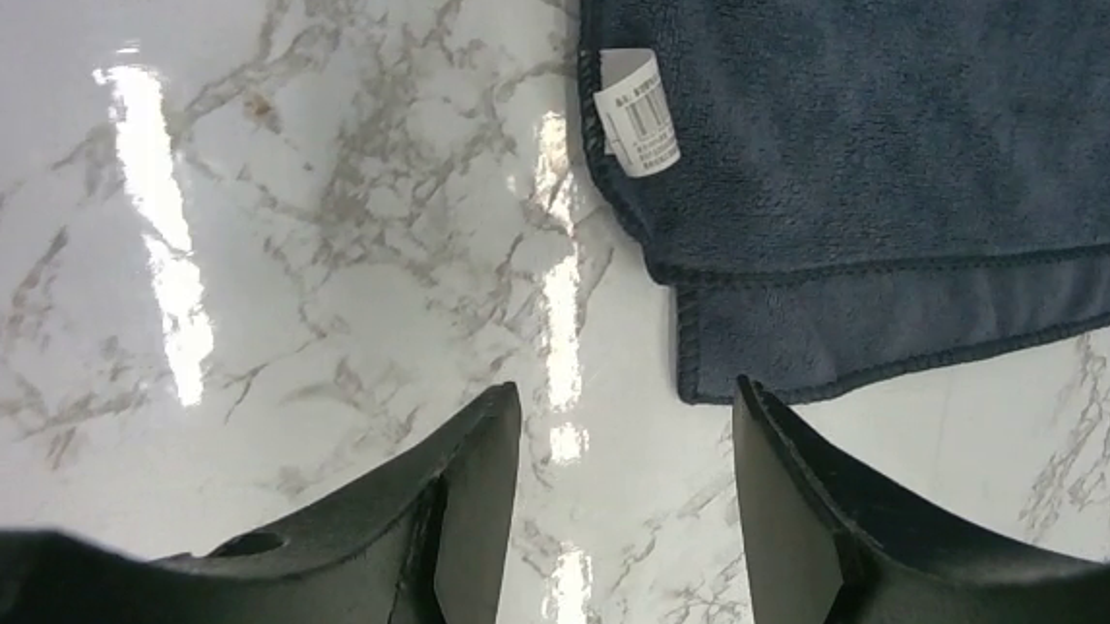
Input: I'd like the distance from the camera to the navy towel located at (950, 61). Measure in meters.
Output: Relative to the camera, the navy towel located at (950, 61) sits at a depth of 0.21 meters.
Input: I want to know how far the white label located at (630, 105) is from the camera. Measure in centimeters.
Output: The white label located at (630, 105) has a depth from the camera of 17 centimeters.
